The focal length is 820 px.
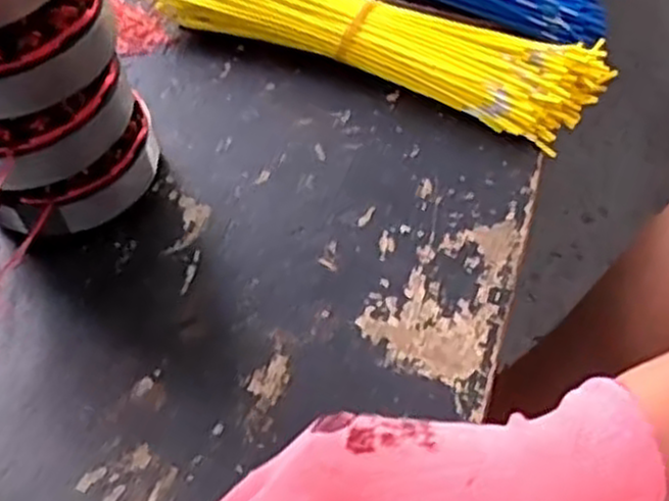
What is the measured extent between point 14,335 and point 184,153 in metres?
0.125

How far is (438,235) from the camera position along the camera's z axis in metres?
0.409

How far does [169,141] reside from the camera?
0.452 m

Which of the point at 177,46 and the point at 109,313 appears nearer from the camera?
the point at 109,313

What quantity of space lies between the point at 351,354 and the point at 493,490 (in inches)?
5.27

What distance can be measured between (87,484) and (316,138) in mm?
208

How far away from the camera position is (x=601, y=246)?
109.5 centimetres

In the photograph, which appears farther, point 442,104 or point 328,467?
point 442,104

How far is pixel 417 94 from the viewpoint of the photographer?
46.0cm

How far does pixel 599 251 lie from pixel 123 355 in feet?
2.787

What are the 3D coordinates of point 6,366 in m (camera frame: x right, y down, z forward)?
(-0.142, 0.051, 0.381)

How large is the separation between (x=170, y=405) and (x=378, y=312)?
100mm

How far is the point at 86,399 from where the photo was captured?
1.208ft

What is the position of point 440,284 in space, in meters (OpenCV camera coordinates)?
(0.052, 0.016, 0.391)

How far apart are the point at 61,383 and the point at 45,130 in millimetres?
110

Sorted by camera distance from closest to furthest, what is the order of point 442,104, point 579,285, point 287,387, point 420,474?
point 420,474
point 287,387
point 442,104
point 579,285

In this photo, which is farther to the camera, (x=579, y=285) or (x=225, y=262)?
(x=579, y=285)

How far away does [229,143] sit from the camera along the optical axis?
45.1cm

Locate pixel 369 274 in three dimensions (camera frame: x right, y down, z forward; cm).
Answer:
(1.8, 1.2, 39.7)

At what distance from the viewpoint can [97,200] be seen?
15.88 inches

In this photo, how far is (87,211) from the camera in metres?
0.402

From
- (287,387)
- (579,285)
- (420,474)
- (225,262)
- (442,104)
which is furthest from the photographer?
(579,285)

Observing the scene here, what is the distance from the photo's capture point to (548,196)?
1130 millimetres
